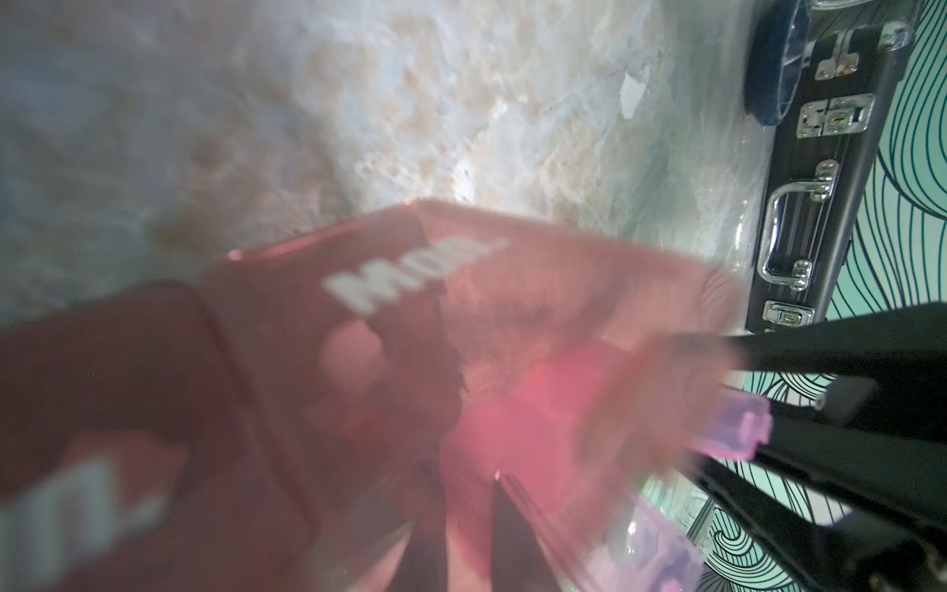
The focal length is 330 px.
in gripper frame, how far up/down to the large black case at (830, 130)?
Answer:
3.2 in up
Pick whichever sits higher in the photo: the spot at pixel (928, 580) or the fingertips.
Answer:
the fingertips
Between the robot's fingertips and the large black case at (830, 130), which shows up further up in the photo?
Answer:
the large black case at (830, 130)
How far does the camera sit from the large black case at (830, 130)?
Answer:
10.9 in
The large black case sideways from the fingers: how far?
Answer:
12.0 in to the right
